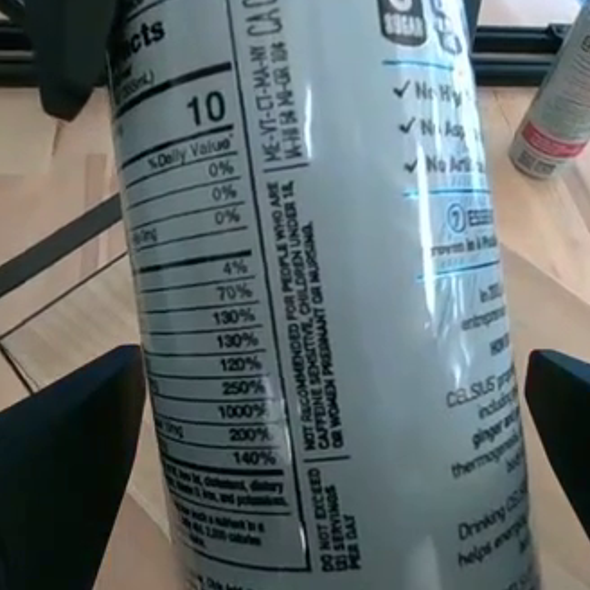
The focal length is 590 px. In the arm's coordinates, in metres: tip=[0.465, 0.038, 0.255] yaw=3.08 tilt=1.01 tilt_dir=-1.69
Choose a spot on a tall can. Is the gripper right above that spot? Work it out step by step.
Tall can: at (313, 249)
Going straight down, the gripper lands at: (352, 368)
Offset right in the picture ≈ -0.013 m
Offset up in the picture ≈ -0.008 m (measured parallel to the ground, though from here the point appears above the landing spot)
Picture right, in the arm's axes = (cos(yaw), sin(yaw)) = (cos(3.08), sin(3.08)) = (-0.998, 0.062)
Picture up, in the arm's axes = (-sin(yaw), cos(yaw)) = (-0.062, -0.998)
Move = offset right * picture right + offset up * picture up = -0.013 * (-0.998, 0.062) + (-0.008) * (-0.062, -0.998) = (0.013, 0.007) m
Target = tip + move = (0.465, 0.038) + (0.013, 0.007) = (0.478, 0.045) m
Length of the move = sqrt(0.013^2 + 0.007^2) = 0.015 m
Lined up (within 0.02 m)? 0.015 < 0.02, so yes
